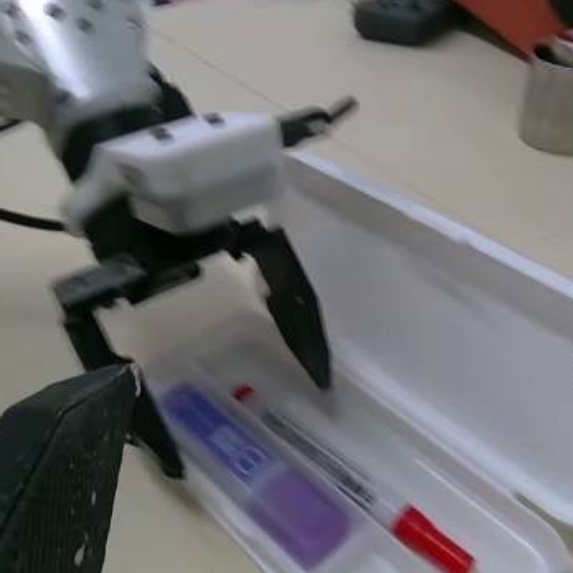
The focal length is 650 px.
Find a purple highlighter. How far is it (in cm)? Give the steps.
Position in the image: (304, 520)
Edge pixels: (228, 495), (271, 450)
Size in the image = sqrt((271 - 228)^2 + (495 - 450)^2) = 62 px
True size ≈ 2.8 cm
Depth = focal length * true size / size in the image = 650 * 2.8 / 62 = 29.4 cm
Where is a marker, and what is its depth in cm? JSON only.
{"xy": [403, 520], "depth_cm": 26.7}
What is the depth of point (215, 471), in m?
0.290
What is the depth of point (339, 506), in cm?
27.5
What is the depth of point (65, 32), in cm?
24.5
